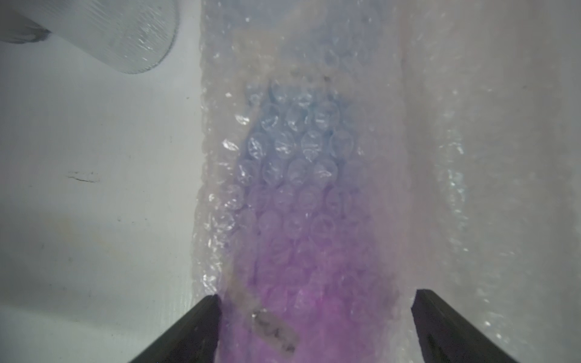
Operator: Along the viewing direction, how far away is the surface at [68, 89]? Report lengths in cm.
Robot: Approx. 19.2 centimeters
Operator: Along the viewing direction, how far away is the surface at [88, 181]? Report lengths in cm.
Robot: Approx. 19.1 centimeters
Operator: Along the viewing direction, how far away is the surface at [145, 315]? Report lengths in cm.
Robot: Approx. 19.0 centimeters
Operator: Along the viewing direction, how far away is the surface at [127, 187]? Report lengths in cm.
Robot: Approx. 18.8 centimeters
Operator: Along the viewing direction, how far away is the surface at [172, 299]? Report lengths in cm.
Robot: Approx. 18.7 centimeters
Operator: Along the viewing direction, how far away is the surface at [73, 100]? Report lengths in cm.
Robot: Approx. 19.2 centimeters
